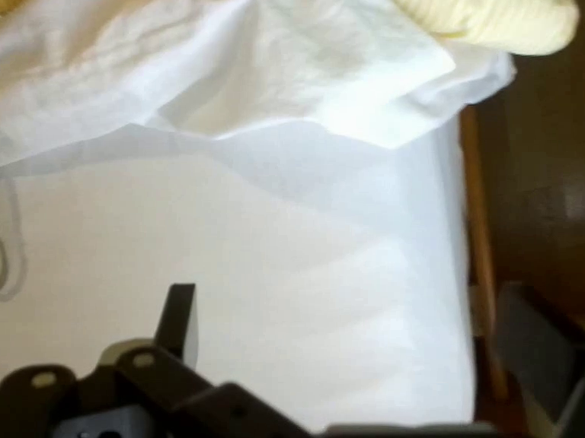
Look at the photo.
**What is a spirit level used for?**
A spirit level is used to check whether a surface is perfectly horizontal or vertical.

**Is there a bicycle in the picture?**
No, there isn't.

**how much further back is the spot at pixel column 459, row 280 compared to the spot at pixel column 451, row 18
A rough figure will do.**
roughly 14cm

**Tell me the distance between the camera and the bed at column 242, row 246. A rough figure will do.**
roughly 50cm

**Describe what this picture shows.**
A black gripper is held over a flat surface covered with a white sheet, with rumpled white and pale yellow fabric at the top and a dark brown floor on the right.

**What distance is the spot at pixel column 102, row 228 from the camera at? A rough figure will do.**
roughly 54cm

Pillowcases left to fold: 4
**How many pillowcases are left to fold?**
4 pillowcases

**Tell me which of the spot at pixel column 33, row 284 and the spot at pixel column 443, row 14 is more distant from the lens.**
the spot at pixel column 33, row 284

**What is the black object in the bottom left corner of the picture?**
It is part of a robotic gripper.

